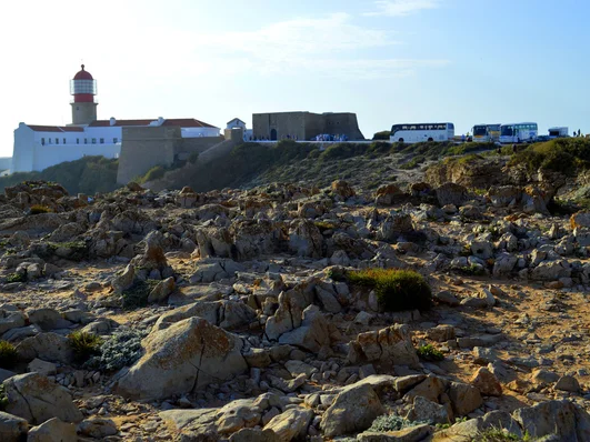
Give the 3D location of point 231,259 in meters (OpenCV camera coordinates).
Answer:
(-1.07, 0.65, 12.02)

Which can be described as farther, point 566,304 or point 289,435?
point 566,304

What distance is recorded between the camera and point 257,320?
28.1 ft

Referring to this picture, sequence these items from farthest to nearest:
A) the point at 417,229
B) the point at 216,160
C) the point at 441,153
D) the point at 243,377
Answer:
1. the point at 216,160
2. the point at 441,153
3. the point at 417,229
4. the point at 243,377

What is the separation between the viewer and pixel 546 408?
545cm

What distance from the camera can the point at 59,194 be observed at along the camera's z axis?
995 inches

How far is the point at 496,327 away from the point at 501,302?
111cm

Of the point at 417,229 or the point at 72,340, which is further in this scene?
the point at 417,229

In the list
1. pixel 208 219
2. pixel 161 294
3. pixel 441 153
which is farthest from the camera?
pixel 441 153

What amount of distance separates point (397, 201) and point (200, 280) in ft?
32.4

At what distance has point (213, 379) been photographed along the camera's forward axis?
23.1 feet

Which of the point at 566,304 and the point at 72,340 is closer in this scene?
the point at 72,340

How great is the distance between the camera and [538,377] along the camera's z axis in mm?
7107

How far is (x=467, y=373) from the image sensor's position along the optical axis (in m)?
7.40

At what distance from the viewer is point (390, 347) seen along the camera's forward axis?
7.50 metres

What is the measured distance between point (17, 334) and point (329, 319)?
3.72 metres

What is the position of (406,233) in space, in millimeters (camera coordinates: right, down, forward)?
(2206, 254, 14134)

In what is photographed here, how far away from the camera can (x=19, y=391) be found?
6.20m

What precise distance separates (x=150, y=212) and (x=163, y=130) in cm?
3776

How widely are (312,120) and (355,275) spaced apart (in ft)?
165

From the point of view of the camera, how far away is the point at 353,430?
581cm

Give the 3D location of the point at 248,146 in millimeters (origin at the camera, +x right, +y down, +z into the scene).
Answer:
(-3584, -5760, 54611)

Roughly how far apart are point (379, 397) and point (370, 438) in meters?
1.02
